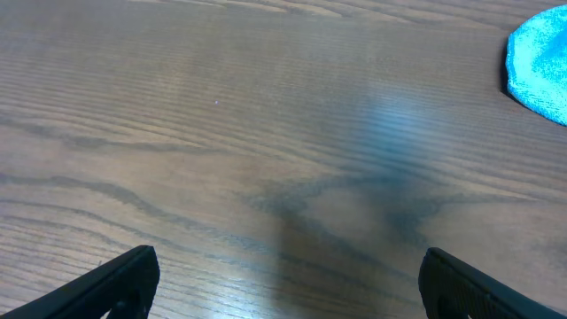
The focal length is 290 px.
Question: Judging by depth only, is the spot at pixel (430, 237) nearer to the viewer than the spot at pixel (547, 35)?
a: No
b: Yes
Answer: b

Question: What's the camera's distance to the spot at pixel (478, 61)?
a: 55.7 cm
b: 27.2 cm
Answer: b

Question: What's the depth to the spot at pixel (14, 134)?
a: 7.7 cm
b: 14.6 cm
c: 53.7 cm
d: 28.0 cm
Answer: d

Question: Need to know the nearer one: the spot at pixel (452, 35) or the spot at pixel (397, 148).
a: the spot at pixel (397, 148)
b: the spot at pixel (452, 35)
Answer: a

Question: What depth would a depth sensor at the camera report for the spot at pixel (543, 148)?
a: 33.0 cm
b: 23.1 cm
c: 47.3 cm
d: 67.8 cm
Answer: b

